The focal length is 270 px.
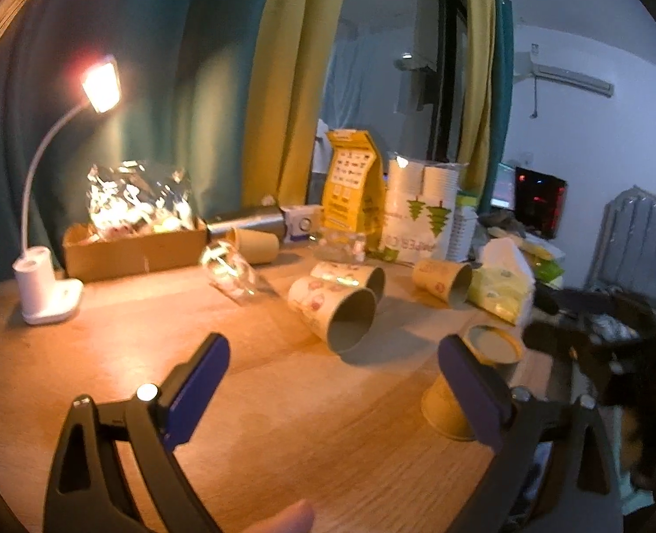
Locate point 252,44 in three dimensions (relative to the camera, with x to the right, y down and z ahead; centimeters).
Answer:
(-13.2, -38.3, 33.6)

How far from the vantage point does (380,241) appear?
1.960 ft

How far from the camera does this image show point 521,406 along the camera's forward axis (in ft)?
0.20

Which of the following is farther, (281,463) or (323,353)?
(323,353)

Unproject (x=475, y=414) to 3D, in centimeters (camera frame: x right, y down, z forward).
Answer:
(5.0, 5.1, 7.2)

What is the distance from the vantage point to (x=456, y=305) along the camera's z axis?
0.40 meters

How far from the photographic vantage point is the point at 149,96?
0.35 metres

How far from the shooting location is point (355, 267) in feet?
1.12

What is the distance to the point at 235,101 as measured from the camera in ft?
1.29

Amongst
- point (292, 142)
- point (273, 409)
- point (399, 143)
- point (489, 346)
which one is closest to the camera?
point (489, 346)

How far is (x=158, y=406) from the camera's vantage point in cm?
6.5

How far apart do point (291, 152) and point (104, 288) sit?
1.484ft

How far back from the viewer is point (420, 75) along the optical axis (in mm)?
1371

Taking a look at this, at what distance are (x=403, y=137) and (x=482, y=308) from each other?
151.5 cm

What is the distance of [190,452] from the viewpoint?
0.14m

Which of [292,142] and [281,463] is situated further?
[292,142]

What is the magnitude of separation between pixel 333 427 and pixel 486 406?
0.503 ft

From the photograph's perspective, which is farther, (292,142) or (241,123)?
(292,142)

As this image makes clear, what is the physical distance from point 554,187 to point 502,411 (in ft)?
8.55

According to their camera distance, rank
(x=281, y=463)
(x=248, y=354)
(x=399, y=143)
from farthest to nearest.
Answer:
1. (x=399, y=143)
2. (x=248, y=354)
3. (x=281, y=463)

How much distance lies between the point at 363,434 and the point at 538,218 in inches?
102.03

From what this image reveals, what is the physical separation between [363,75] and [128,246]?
172.5 cm

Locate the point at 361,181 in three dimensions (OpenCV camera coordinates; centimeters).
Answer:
(6.9, -17.2, 53.0)
